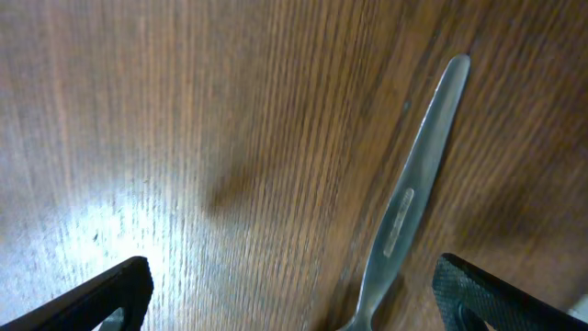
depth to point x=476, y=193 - 3.8 inches
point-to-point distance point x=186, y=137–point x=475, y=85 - 3.6 inches
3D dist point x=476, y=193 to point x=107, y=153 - 5.0 inches
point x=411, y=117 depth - 3.6 inches
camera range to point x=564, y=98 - 3.3 inches
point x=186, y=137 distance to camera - 4.0 inches
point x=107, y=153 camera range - 4.2 inches
